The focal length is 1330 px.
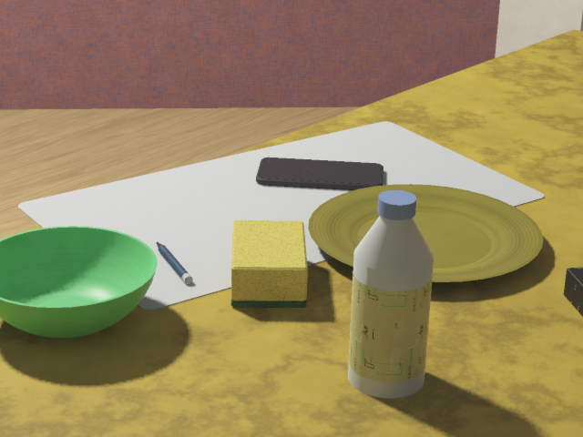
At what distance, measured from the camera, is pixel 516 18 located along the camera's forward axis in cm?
409.8

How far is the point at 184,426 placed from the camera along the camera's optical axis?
104.1cm

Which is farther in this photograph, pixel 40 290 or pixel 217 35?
pixel 217 35

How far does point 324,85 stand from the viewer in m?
4.179

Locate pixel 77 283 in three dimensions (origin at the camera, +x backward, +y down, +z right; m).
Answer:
(-1.238, 0.061, -0.198)

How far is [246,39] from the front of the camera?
4094 mm

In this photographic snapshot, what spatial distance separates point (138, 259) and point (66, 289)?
0.247 feet

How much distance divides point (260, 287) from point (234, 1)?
115.07 inches

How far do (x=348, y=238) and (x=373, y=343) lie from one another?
0.287 meters

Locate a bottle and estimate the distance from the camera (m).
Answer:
(391, 302), 1.051 m

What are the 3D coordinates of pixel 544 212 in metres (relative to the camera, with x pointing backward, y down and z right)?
(-1.441, -0.006, 0.273)

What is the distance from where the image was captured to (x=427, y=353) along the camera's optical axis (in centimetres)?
115.5

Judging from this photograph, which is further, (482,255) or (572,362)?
(482,255)

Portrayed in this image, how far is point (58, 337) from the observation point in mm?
1146

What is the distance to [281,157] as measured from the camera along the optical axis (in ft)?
5.059

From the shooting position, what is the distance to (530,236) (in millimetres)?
1349

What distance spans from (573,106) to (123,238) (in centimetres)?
76.5

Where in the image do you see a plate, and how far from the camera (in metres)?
[446, 224], 1.393 metres

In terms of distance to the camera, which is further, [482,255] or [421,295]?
[482,255]
